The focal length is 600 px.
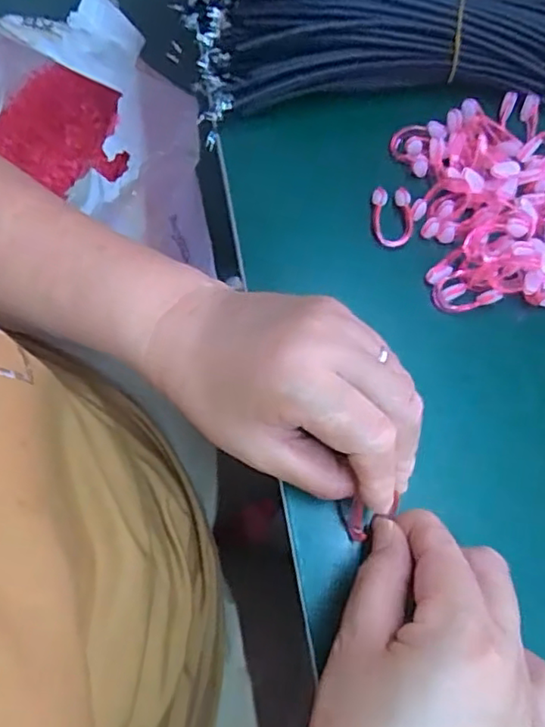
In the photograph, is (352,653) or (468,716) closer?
(468,716)

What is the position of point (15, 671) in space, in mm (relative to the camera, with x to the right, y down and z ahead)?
(-82, 99, 196)

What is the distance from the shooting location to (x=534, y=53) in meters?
0.361

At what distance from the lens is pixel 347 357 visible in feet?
0.810

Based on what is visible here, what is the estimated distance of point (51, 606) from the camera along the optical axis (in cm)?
22.3

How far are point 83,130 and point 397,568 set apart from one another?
2.658 ft

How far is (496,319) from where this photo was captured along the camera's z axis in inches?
13.04

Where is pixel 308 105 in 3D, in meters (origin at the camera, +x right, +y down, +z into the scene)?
(0.022, -0.154, 0.365)

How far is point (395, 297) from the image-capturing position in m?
0.336

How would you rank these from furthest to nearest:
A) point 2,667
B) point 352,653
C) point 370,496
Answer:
point 370,496 → point 352,653 → point 2,667

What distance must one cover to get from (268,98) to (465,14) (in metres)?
0.124

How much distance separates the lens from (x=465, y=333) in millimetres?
328

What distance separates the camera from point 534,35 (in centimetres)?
35.9

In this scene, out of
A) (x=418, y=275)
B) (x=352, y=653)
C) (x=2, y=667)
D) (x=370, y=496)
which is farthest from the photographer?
(x=418, y=275)

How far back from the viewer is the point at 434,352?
323 millimetres

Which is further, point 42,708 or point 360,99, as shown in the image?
point 360,99

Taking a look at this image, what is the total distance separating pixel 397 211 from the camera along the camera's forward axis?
346 millimetres

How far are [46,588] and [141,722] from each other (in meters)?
0.099

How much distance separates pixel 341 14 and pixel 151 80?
1.426 ft

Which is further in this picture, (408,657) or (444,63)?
(444,63)

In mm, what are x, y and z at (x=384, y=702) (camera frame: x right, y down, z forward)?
(38, 115, 202)

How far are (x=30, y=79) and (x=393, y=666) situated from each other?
93.3cm
